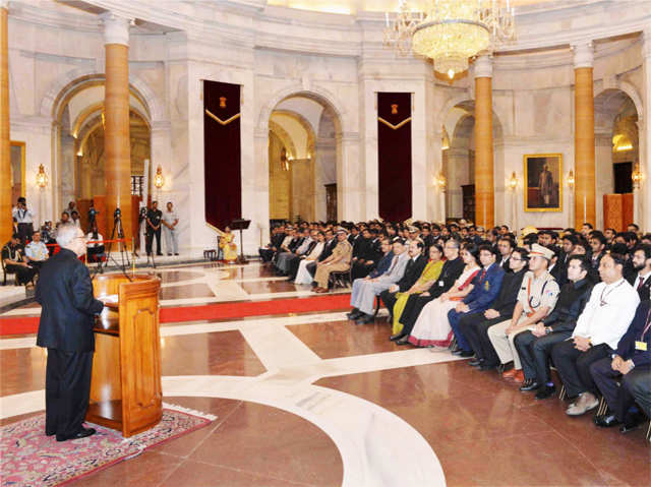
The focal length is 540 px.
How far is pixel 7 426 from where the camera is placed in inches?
160

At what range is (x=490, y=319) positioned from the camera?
554 centimetres

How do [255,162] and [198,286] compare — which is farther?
[255,162]

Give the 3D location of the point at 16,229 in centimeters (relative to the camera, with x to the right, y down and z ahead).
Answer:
(-748, -34, 1309)

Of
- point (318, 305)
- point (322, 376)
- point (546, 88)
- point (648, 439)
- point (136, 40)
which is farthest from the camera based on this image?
point (546, 88)

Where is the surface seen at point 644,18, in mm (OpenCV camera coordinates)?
(9323, -6572, 15797)

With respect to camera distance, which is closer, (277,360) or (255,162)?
(277,360)

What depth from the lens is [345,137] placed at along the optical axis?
62.6 feet

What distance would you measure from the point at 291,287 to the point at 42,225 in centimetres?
898

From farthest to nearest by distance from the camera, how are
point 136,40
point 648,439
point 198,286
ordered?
point 136,40 > point 198,286 > point 648,439

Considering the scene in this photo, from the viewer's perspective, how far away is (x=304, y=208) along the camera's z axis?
952 inches

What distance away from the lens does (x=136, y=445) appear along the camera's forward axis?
367 centimetres

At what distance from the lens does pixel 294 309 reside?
8.73 m

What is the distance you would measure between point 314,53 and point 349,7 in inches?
88.9

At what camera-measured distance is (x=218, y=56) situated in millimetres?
16578

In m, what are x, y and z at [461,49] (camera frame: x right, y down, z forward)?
(2.79, -3.99, 11.09)

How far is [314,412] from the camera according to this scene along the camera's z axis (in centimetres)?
429

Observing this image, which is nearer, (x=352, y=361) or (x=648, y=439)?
(x=648, y=439)

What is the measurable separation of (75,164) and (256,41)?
33.3 feet

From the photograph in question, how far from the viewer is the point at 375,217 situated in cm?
1894

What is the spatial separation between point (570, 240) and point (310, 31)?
13363 millimetres

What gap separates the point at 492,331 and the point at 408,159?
14.3 metres

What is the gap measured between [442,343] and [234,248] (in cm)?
1066
